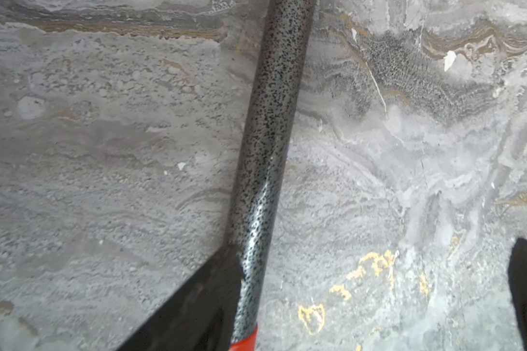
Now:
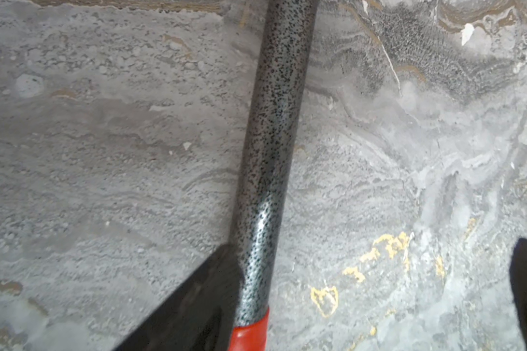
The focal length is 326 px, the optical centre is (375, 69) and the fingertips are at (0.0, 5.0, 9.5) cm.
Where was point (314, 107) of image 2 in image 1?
[304, 129]
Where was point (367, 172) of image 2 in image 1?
[355, 192]
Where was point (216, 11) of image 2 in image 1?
[213, 38]
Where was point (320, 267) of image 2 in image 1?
[308, 285]
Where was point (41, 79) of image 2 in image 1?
[42, 101]
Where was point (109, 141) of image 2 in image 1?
[106, 161]
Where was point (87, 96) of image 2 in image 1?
[86, 118]
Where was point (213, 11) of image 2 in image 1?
[210, 38]
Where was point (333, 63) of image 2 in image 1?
[323, 87]
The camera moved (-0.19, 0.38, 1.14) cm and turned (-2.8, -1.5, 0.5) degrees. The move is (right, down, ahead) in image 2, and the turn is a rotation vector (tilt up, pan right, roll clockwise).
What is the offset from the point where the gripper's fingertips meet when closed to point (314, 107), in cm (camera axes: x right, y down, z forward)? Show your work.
Match in image 1: (304, 129)
Lens distortion: small
Without the rotation = (304, 129) rotated by (2.8, 1.5, -0.5) degrees = (314, 113)
Parallax in y = 113 - 107 = 6 px, too small to triangulate
Depth by eye ≈ 17.0 cm
Right of the camera = (x - centre x) · depth / focal length = (314 - 375) · 17.0 / 326 = -3.2 cm
Down from the camera = (y - centre y) · depth / focal length = (107 - 69) · 17.0 / 326 = 2.0 cm
From the fingertips = (right, down, depth) - fingertips = (-3.2, 2.0, 17.0) - (0.0, 5.0, 9.5) = (-3.2, -3.0, 7.5) cm
Would closing now pinch that exact spot? no
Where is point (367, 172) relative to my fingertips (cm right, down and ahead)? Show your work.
Match in image 1: (355, 192)
Lens distortion: small
Without the rotation = (355, 192) rotated by (2.8, 1.5, -0.5) degrees = (365, 174)
Parallax in x = 365 - 367 = -2 px, too small to triangulate
Depth by eye ≈ 17.4 cm
Right of the camera ≈ -0.4 cm
Down from the camera ≈ 5.2 cm
From the fingertips = (right, down, depth) - fingertips = (-0.4, 5.2, 17.4) - (0.0, 5.0, 9.5) = (-0.4, 0.2, 7.9) cm
Would closing now pinch that exact spot? no
